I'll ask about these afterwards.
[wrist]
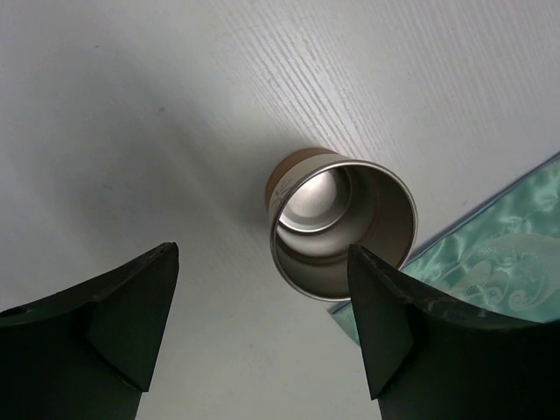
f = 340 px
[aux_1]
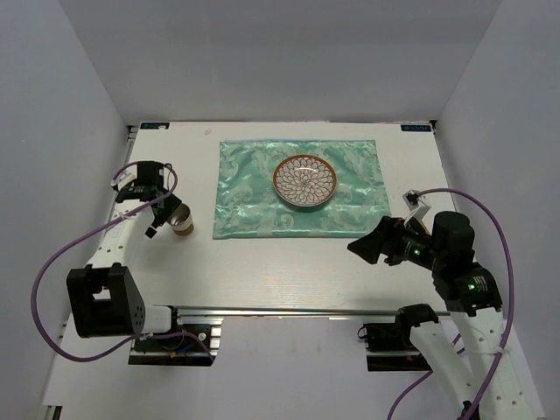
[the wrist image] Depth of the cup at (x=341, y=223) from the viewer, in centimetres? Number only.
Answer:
25.2
